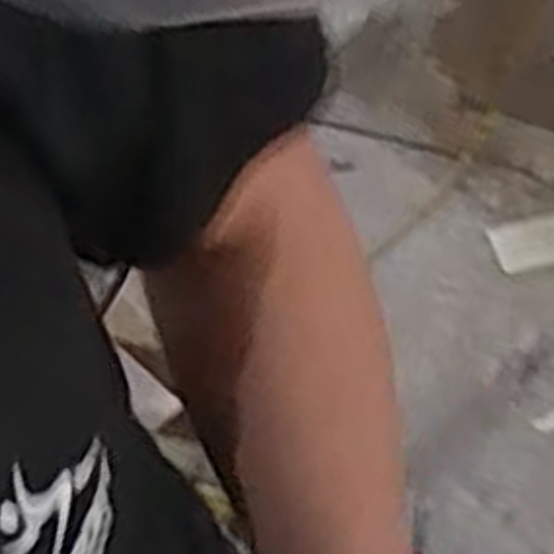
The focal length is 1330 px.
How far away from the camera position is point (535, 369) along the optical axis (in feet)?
5.386

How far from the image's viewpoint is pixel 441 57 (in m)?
1.969

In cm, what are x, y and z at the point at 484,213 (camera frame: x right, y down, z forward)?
(28.5, -8.7, 181.6)

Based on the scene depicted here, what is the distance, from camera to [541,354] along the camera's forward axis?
165.4 cm

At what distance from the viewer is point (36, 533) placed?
0.263m

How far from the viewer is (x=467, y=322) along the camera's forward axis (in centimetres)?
168.0

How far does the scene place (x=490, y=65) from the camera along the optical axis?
193.6 cm

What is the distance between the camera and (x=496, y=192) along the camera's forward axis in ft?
6.015

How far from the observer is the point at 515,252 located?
1.749 metres

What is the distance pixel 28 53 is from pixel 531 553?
53.31 inches

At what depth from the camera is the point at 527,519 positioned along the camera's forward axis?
5.037 feet

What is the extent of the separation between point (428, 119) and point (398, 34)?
0.162 meters

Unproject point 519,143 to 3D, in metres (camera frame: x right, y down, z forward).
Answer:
(0.341, -0.188, 1.862)

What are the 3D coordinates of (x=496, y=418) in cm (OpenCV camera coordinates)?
(26.7, 17.2, 160.4)
